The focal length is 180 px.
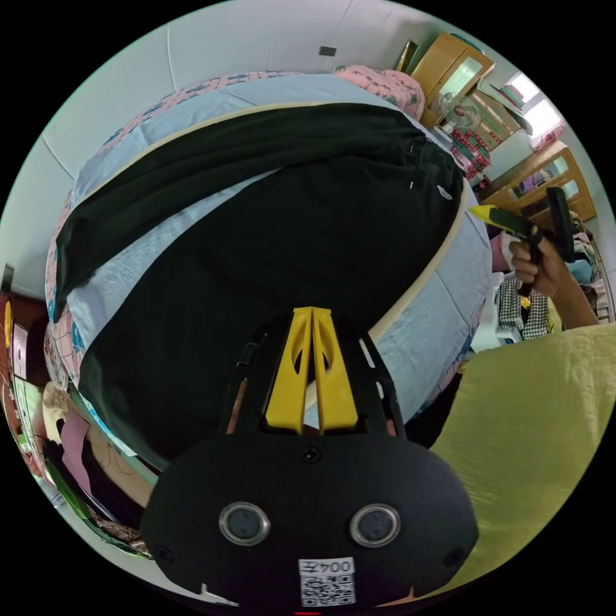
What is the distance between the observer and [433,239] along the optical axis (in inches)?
13.79

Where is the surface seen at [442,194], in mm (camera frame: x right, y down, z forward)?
(394, -359, 385)

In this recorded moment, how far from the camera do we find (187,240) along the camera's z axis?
10.04 inches

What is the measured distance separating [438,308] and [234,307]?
39.4 cm

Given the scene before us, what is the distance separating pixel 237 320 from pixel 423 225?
445 mm

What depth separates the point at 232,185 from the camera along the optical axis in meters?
0.28

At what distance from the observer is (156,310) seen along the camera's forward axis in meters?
0.23

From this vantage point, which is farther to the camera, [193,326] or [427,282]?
[427,282]

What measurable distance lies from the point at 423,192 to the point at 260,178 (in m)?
0.42

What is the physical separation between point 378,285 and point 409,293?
7.0cm

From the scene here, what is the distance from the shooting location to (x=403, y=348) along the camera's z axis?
12.03 inches

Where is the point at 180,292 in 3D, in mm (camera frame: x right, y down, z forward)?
(-213, -35, 247)

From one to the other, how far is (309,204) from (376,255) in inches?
6.25

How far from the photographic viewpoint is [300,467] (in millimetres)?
43

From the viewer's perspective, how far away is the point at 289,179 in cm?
30.1

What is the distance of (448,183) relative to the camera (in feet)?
1.27

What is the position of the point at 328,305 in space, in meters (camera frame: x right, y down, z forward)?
(0.027, -0.013, 0.288)

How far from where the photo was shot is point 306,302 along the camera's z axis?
0.928ft

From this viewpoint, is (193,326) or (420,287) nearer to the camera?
(193,326)

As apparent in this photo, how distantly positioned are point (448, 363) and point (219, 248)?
50.6cm
